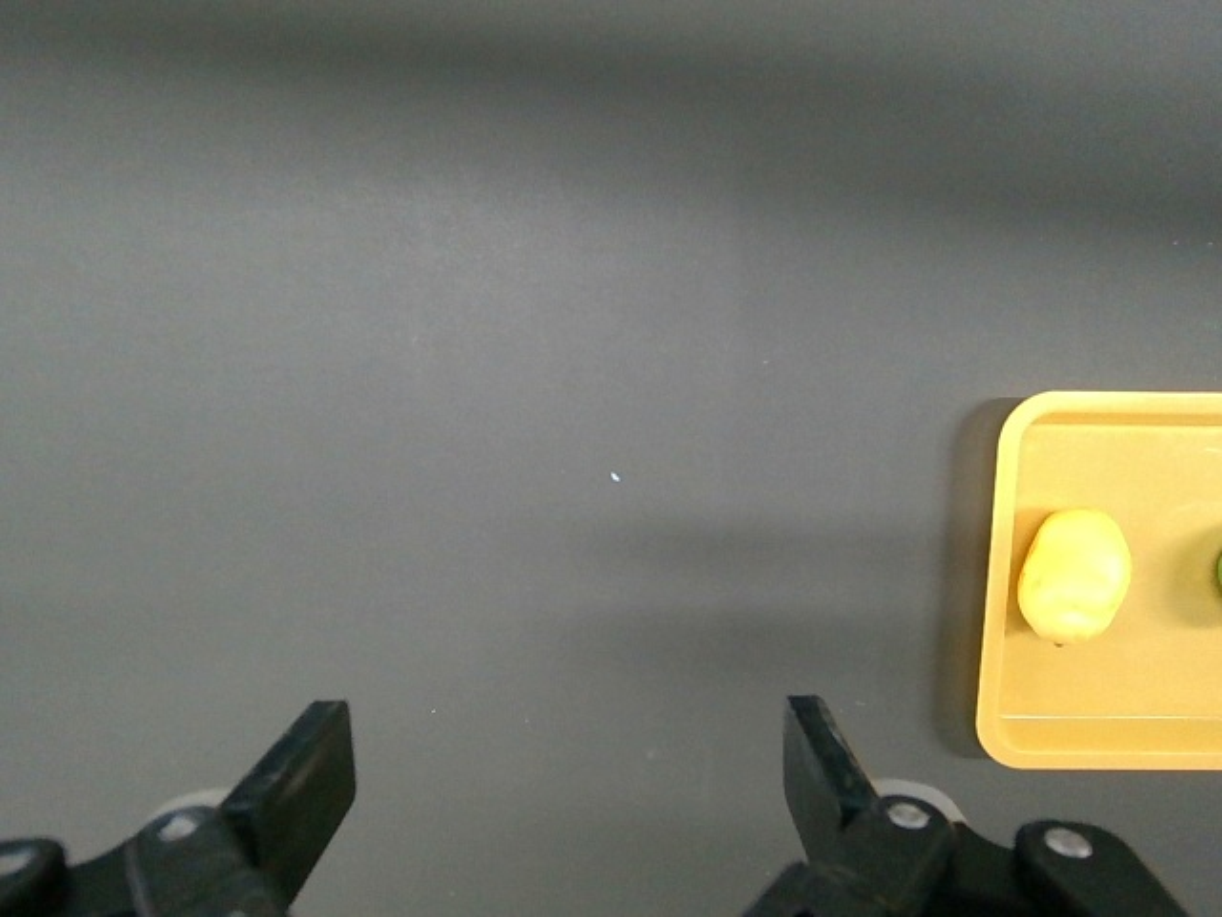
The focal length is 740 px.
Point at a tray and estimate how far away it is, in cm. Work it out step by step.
Location: (1131, 698)
Endpoints: (1099, 392), (1099, 767)
Apparent size = 767 - 392 = 375 px
True size ≈ 26.3 cm
Depth = focal length × true size / apparent size = 740 × 26.3 / 375 = 51.9 cm
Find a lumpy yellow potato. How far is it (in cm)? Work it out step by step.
Location: (1075, 577)
Endpoints: (1050, 639), (1101, 513)
Apparent size = √((1101 - 1050)² + (639 - 513)²) = 136 px
True size ≈ 9.3 cm
Depth = focal length × true size / apparent size = 740 × 9.3 / 136 = 50.6 cm
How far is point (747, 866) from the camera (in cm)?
54.4
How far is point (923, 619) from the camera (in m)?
0.525
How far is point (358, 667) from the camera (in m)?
0.523
